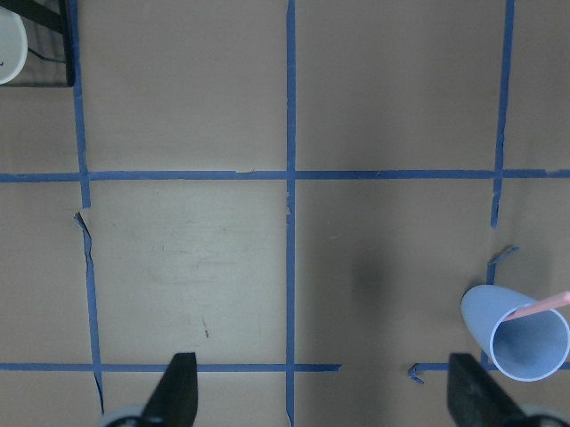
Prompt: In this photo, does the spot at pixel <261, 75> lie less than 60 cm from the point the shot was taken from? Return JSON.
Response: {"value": true}

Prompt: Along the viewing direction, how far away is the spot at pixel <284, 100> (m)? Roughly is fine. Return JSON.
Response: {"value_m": 0.47}

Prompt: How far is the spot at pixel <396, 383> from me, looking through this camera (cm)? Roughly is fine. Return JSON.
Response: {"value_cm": 51}

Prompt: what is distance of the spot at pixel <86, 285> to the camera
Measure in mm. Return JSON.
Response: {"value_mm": 498}

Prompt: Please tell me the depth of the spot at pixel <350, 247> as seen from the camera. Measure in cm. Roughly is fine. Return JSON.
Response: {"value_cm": 49}

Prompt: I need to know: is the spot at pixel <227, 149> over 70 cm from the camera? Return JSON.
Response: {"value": false}

